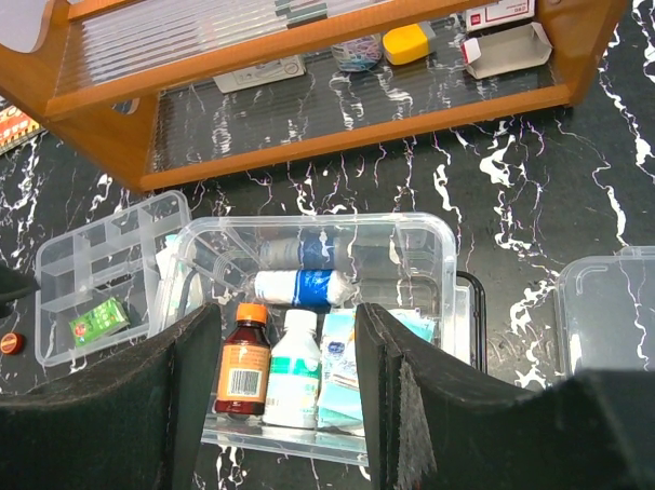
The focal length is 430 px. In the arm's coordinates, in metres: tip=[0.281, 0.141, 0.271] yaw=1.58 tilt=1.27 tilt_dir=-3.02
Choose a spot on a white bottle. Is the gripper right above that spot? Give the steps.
White bottle: pixel (295, 355)
Going straight down, the gripper lands at: (386, 382)
Offset right in the picture ≈ -0.070 m
Offset up in the picture ≈ 0.021 m
Picture right, in the arm's axes = (cos(yaw), sin(yaw)) = (cos(1.58), sin(1.58)) = (-0.009, 1.000)
Picture up, in the arm's axes = (-sin(yaw), cos(yaw)) = (-1.000, -0.009)
Move = offset right * picture right + offset up * picture up = -0.070 * (-0.009, 1.000) + 0.021 * (-1.000, -0.009) = (-0.020, -0.070) m
Target = tip + move = (0.281, 0.141) + (-0.020, -0.070) = (0.261, 0.071) m
Distance to move = sqrt((-0.020)^2 + (-0.070)^2) = 0.073 m
Lined up (within 0.02 m)? 0.073 >= 0.02, so no
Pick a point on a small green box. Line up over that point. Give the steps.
Small green box: pixel (106, 318)
Going straight down, the gripper lands at: (386, 382)
Offset right in the picture ≈ -0.289 m
Offset up in the picture ≈ 0.073 m
Picture right, in the arm's axes = (cos(yaw), sin(yaw)) = (cos(1.58), sin(1.58)) = (-0.009, 1.000)
Picture up, in the arm's axes = (-sin(yaw), cos(yaw)) = (-1.000, -0.009)
Move = offset right * picture right + offset up * picture up = -0.289 * (-0.009, 1.000) + 0.073 * (-1.000, -0.009) = (-0.070, -0.290) m
Target = tip + move = (0.281, 0.141) + (-0.070, -0.290) = (0.211, -0.149) m
Distance to move = sqrt((-0.070)^2 + (-0.290)^2) = 0.298 m
Lined up before moving (within 0.02 m)? 0.298 >= 0.02, so no
